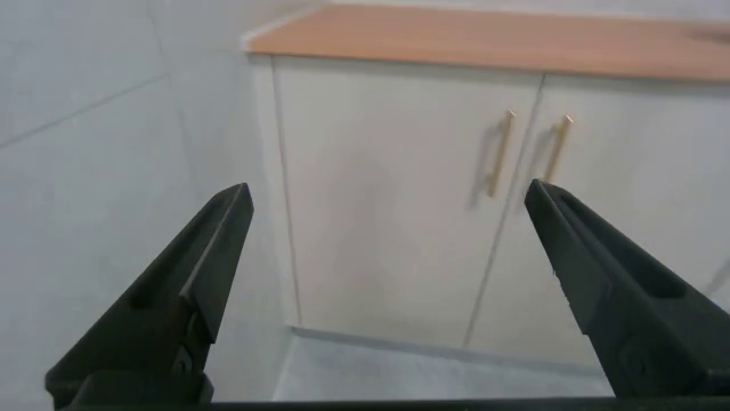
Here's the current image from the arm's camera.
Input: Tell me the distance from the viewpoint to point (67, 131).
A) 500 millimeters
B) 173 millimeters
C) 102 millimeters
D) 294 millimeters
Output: D
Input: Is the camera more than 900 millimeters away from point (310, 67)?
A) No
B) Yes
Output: A
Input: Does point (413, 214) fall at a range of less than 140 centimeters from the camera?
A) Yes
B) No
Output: A
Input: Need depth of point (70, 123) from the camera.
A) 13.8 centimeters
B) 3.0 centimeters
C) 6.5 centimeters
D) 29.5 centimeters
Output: D
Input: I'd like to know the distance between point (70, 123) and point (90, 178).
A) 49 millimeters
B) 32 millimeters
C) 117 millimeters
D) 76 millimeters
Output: A
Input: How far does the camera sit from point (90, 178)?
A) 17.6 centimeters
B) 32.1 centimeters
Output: B
